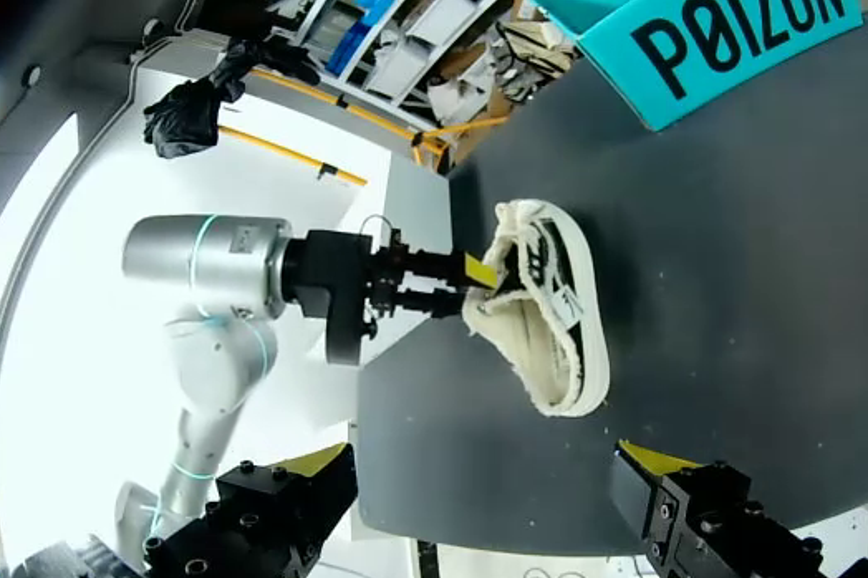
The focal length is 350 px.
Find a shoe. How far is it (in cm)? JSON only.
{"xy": [544, 240], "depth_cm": 34.9}
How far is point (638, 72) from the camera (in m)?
0.255
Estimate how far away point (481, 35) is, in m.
1.884
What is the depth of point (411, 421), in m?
0.573
